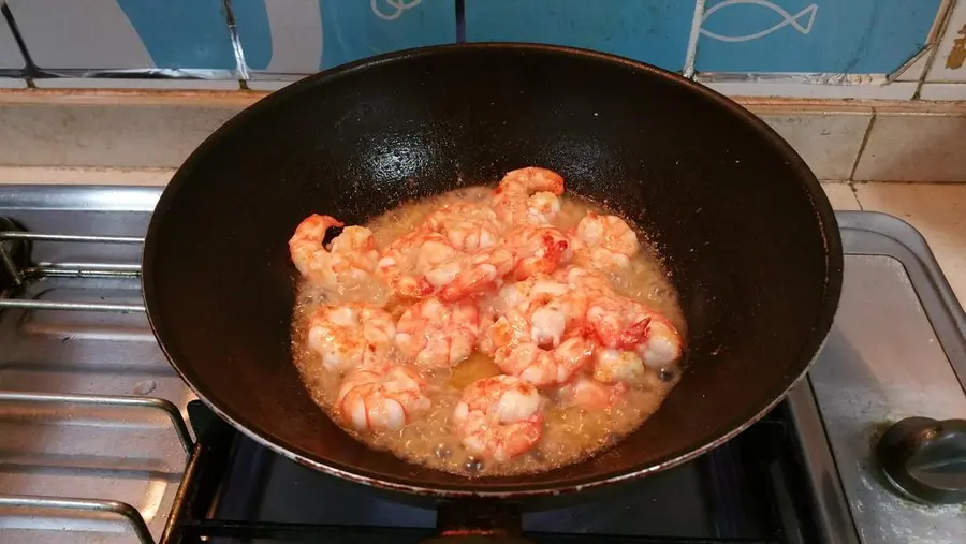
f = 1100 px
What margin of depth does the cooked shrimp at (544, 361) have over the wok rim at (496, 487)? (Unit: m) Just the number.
0.111
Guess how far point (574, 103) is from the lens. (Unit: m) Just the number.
0.598
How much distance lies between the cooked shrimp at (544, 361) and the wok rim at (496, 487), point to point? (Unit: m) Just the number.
0.120
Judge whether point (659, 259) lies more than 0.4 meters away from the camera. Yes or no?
yes
